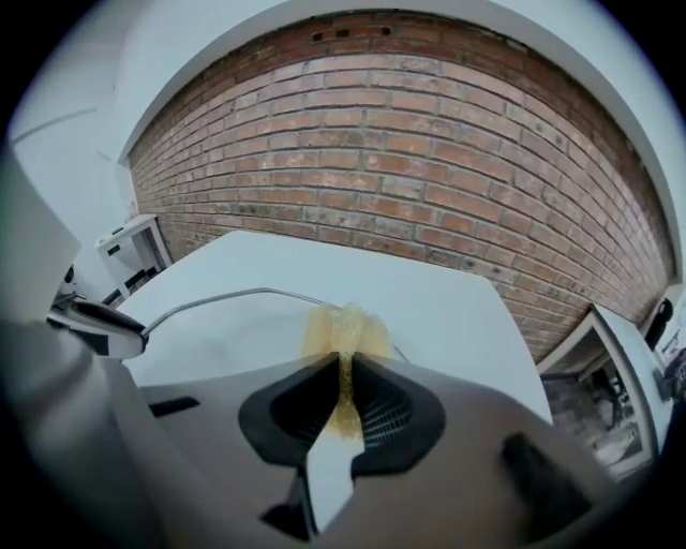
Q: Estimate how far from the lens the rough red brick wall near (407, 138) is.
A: 329 millimeters from the camera.
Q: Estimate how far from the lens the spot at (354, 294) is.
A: 287 millimeters from the camera.
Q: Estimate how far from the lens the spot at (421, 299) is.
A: 284 millimeters from the camera.
